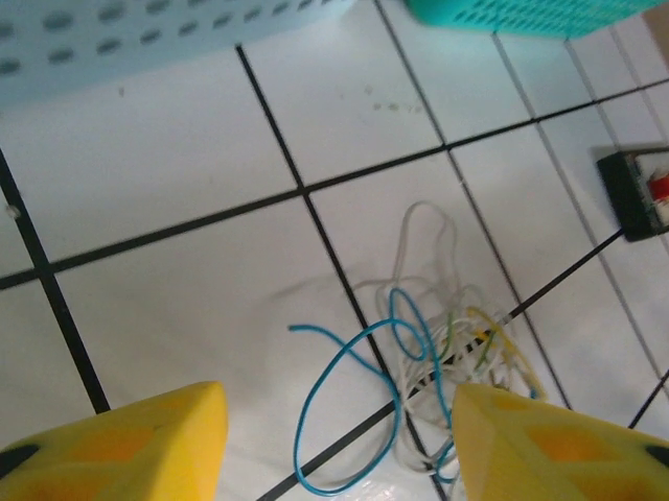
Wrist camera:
1. Measuring sideways from the small black connector block at pixel (635, 176), which edge of the frame, right or left, could a ruler reach only in the longest distance?
Left.
2. If the small black connector block at pixel (635, 176) were pushed a little toward the left edge of the frame, would it get farther from the centre?
No.
